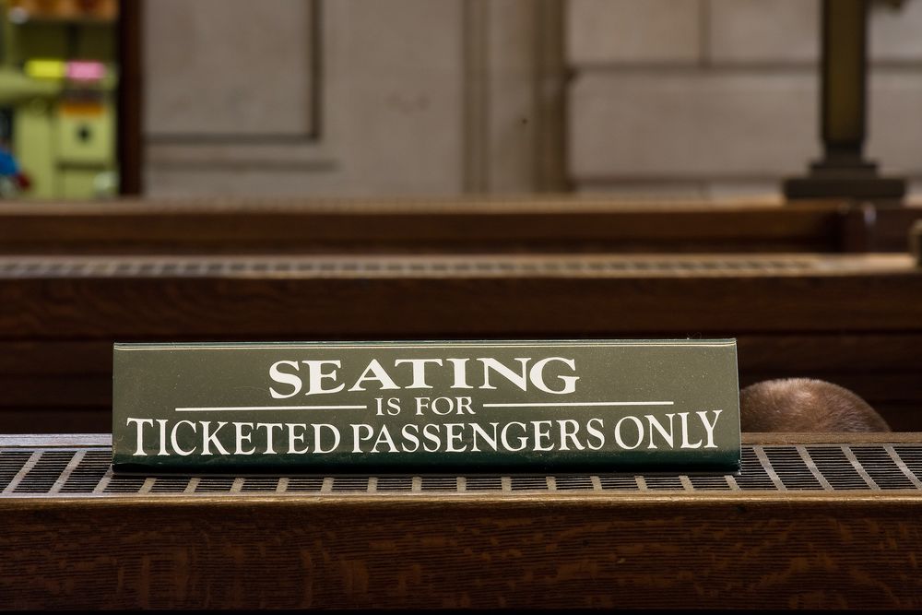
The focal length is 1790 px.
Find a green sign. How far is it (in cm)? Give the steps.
Position in the image: (426, 405)
Endpoints: (112, 409), (735, 405)
Size in the image = sqrt((735 - 112)^2 + (409 - 405)^2) = 623 px
Physical size ≈ 40.5 cm
Depth = focal length * physical size / size in the image = 1790 * 40.5 / 623 = 116.4 cm
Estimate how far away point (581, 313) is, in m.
2.088
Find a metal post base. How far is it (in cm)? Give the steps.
Position in the image: (845, 183)
Endpoints: (785, 183), (905, 183)
Size in the image = 905 - 785 = 120 px
Physical size ≈ 23.3 cm
Depth = focal length * physical size / size in the image = 1790 * 23.3 / 120 = 347.6 cm
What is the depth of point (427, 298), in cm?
208.6
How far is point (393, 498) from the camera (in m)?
1.146
